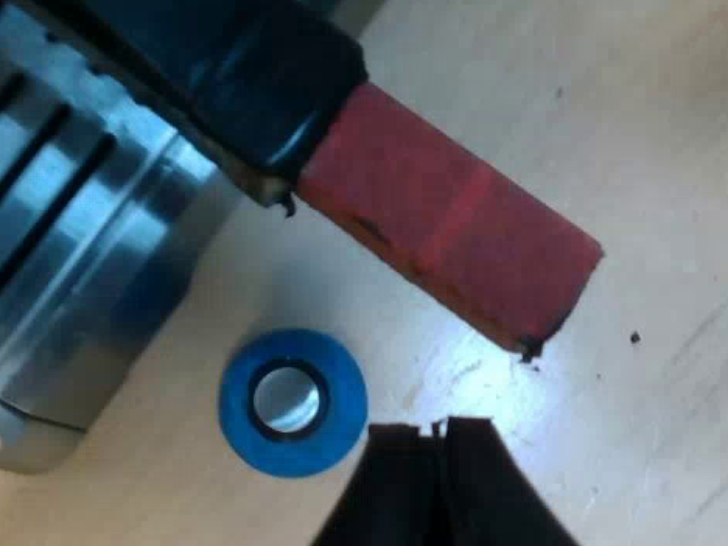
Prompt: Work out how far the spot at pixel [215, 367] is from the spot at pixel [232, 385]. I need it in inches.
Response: 0.7 in.

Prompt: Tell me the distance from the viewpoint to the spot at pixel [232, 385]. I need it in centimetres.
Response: 31.6 cm.

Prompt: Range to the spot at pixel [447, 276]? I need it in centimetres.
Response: 14.1 cm.

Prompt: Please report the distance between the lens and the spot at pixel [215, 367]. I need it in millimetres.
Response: 331 mm.

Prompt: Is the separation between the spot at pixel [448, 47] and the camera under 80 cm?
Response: Yep.

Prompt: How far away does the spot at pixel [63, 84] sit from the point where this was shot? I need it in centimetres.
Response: 28.3 cm.

